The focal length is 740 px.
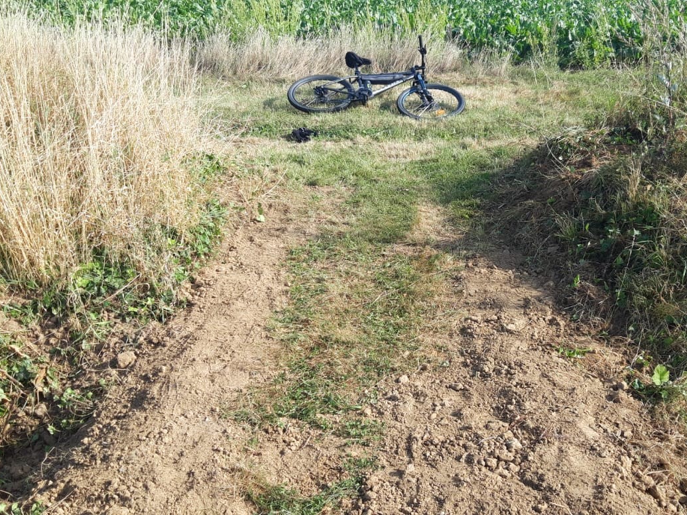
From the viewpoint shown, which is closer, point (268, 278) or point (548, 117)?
point (268, 278)

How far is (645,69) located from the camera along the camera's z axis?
620 centimetres

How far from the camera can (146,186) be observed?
539cm

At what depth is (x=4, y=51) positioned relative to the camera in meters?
6.15

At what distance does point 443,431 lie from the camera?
3752 mm

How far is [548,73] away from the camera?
35.0ft

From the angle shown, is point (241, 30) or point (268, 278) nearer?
point (268, 278)

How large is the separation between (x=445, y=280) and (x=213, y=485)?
2188mm

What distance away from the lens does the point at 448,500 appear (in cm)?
336

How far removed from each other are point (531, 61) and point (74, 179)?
7.87 metres

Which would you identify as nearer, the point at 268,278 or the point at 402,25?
the point at 268,278

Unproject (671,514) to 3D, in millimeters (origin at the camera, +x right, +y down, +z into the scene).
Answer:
(1503, 1178, 3292)

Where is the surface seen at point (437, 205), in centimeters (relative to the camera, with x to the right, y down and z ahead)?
(80, -44, 624)

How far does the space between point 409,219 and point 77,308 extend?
257cm

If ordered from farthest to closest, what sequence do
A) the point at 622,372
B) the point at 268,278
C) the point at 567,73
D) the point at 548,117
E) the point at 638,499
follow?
the point at 567,73, the point at 548,117, the point at 268,278, the point at 622,372, the point at 638,499

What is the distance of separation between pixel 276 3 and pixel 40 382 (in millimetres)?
8829

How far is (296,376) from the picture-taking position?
4.32m

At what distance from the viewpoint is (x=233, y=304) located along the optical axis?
4946 millimetres

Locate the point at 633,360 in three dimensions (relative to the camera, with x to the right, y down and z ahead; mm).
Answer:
(1653, 587, 4107)

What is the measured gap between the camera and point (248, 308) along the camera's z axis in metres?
4.92

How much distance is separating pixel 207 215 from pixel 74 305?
122cm

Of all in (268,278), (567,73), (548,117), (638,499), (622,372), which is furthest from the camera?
(567,73)

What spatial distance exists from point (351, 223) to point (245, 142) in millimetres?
2569
